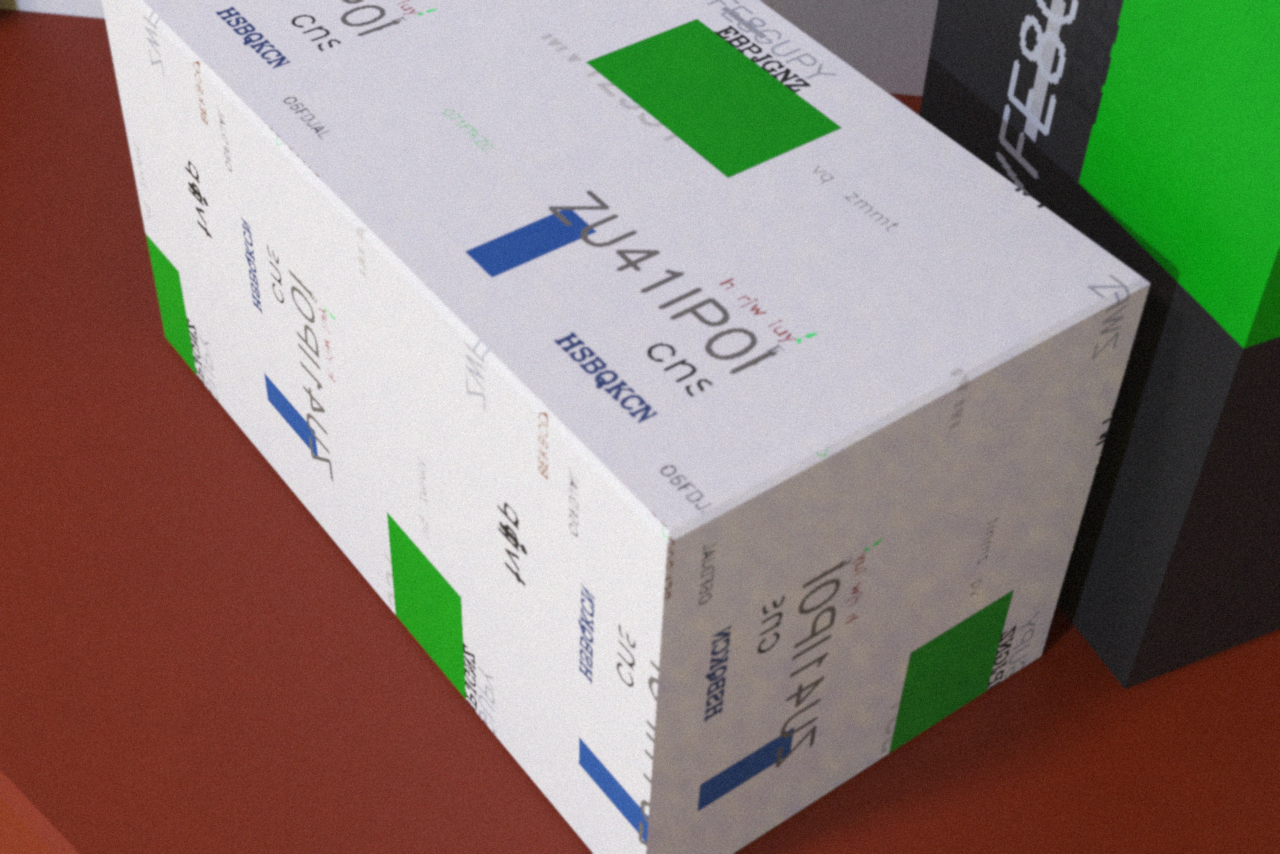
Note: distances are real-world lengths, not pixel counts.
The segment joining point [773, 420] and point [618, 391] has a length of 1.8 centimetres.
The segment joining point [231, 362] and point [580, 249] has a length of 9.1 centimetres.
The segment joining point [698, 33] and point [436, 673] has a length of 10.0 centimetres.
The camera depth at point [580, 249] is 23.4 centimetres.
The distance from the camera to point [531, 422] is 21.7 centimetres.
